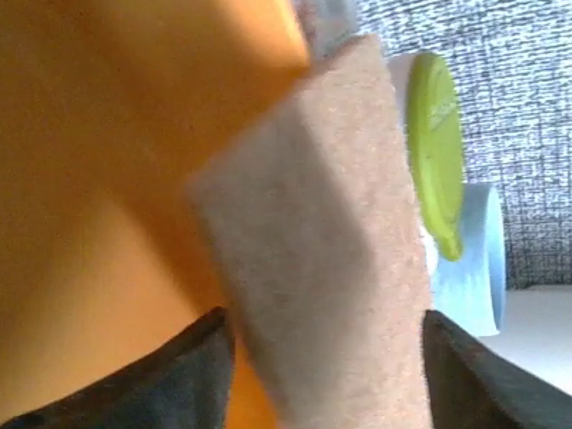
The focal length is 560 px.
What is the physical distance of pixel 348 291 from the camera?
0.491 feet

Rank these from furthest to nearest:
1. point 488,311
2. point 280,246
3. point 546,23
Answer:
point 546,23 > point 488,311 > point 280,246

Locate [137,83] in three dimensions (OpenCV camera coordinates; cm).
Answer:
(-3.8, -3.4, 15.2)

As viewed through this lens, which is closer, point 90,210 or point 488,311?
point 90,210

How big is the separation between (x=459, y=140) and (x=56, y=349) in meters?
0.21

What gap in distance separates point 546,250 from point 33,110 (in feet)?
1.45

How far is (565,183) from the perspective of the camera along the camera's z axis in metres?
0.42

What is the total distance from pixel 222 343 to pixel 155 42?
0.07 m

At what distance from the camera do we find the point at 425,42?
0.37 m

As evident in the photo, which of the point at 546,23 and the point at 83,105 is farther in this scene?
the point at 546,23

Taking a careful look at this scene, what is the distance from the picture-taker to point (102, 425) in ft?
0.24

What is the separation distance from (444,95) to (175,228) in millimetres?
141

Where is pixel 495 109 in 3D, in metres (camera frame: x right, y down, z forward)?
(0.148, -0.074, 0.388)

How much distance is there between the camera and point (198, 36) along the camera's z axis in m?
0.14

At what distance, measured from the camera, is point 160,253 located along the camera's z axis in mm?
184

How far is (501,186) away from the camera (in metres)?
0.44

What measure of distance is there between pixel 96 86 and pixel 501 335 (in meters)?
0.34

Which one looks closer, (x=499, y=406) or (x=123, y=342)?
(x=499, y=406)

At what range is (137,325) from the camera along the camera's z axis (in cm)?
17.8

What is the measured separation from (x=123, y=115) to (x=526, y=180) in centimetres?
35.3

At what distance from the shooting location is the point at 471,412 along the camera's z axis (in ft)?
0.30

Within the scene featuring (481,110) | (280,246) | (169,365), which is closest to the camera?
(169,365)

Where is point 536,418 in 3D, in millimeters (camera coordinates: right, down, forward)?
(35, 28, 73)
